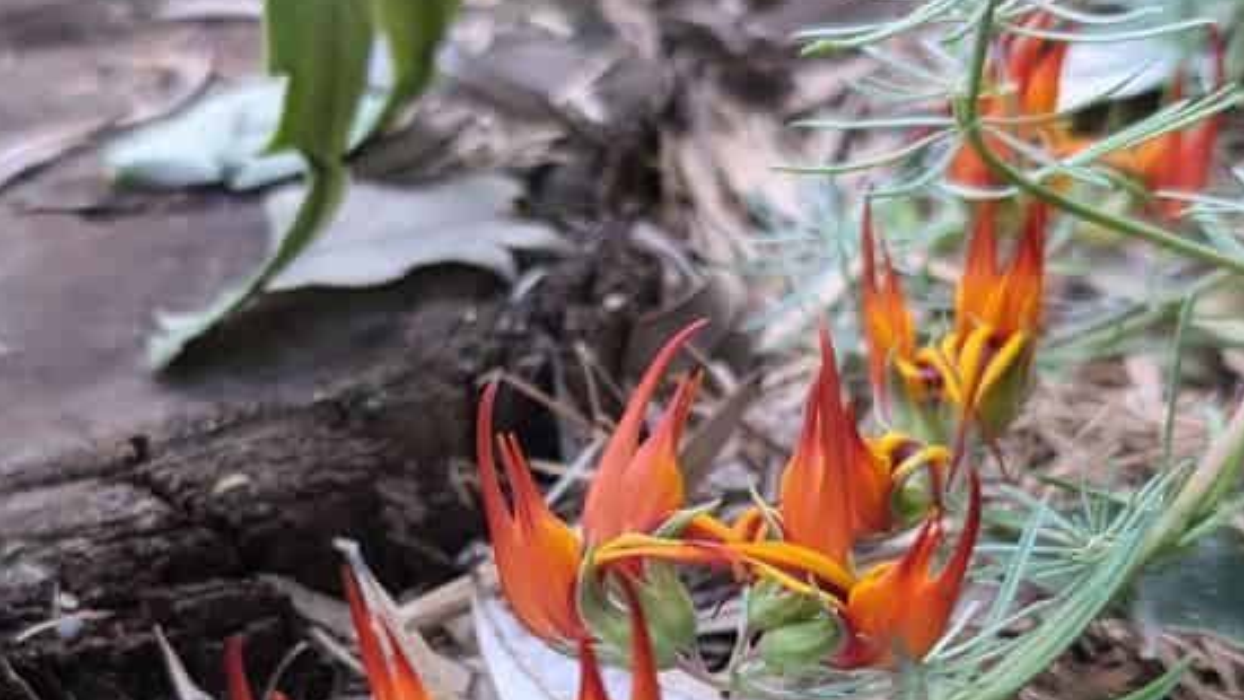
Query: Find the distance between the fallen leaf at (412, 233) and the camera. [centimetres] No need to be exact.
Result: about 50 centimetres
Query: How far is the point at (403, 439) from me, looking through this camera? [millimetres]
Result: about 459 millimetres
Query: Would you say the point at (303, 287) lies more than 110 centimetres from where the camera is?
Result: no
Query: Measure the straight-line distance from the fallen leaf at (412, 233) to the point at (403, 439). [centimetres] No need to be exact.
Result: about 5 centimetres
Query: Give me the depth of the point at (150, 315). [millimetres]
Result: about 483 millimetres
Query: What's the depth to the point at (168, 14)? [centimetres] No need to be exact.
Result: about 62 centimetres
